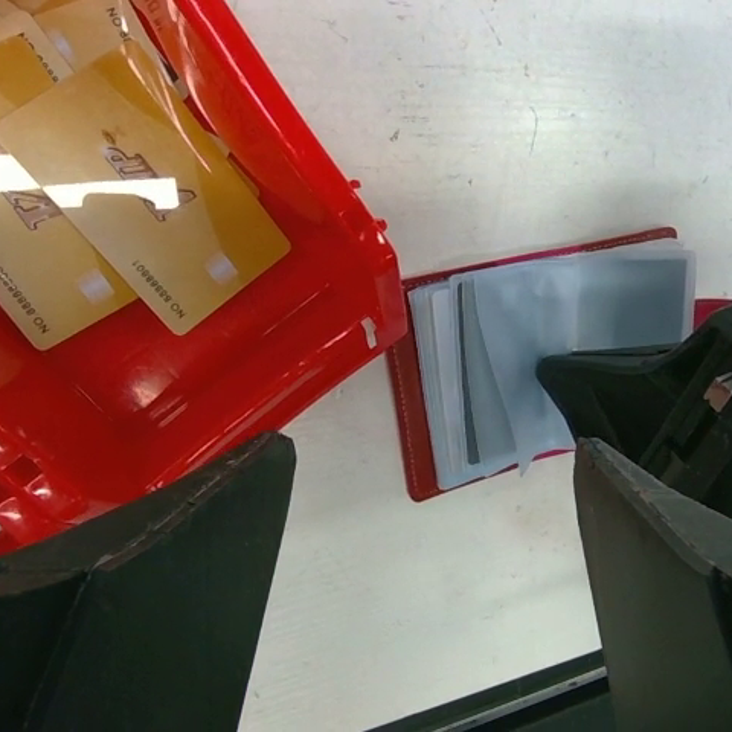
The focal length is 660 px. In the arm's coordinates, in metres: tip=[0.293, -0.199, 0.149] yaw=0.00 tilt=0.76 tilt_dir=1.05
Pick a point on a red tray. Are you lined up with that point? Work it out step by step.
Red tray: at (58, 430)
Where the gripper would land if lowered vertically: (324, 361)
Error right in the image ≈ -0.084 m
Error up in the image ≈ -0.011 m
Image right, in the arm's axes = (cos(yaw), sin(yaw)) = (cos(0.00), sin(0.00)) = (1.000, 0.000)
Image up, in the arm's axes = (-sin(yaw), cos(yaw)) = (0.000, 1.000)
Move = error right × image right + error up × image up = -0.084 × (1.000, 0.000) + (-0.011) × (0.000, 1.000) = (-0.084, -0.011) m
Goal = tip + move = (0.293, -0.199) + (-0.084, -0.011) = (0.209, -0.210) m
Distance to move = √((-0.084)² + (-0.011)²) = 0.085 m
Lined up (within 0.02 m)? 0.085 ≥ 0.02, so no
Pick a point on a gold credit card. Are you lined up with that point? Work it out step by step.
Gold credit card: at (116, 151)
Where the gripper would land if lowered vertically: (324, 361)
Error right in the image ≈ -0.060 m
Error up in the image ≈ 0.072 m
Image right, in the arm's axes = (cos(yaw), sin(yaw)) = (cos(0.00), sin(0.00)) = (1.000, 0.000)
Image up, in the arm's axes = (-sin(yaw), cos(yaw)) = (0.000, 1.000)
Move = error right × image right + error up × image up = -0.060 × (1.000, 0.000) + 0.072 × (0.000, 1.000) = (-0.060, 0.072) m
Goal = tip + move = (0.293, -0.199) + (-0.060, 0.072) = (0.233, -0.127) m
Distance to move = √((-0.060)² + 0.072²) = 0.094 m
Lined up (within 0.02 m)? 0.094 ≥ 0.02, so no
